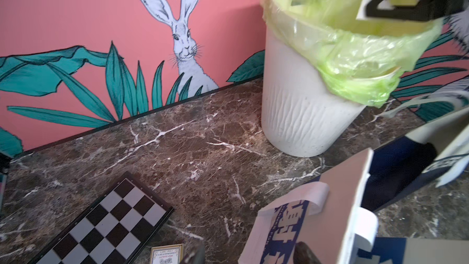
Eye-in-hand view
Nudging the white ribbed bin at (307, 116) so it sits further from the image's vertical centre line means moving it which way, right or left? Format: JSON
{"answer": "right"}
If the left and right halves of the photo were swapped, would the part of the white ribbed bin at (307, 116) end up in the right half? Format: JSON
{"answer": "no"}
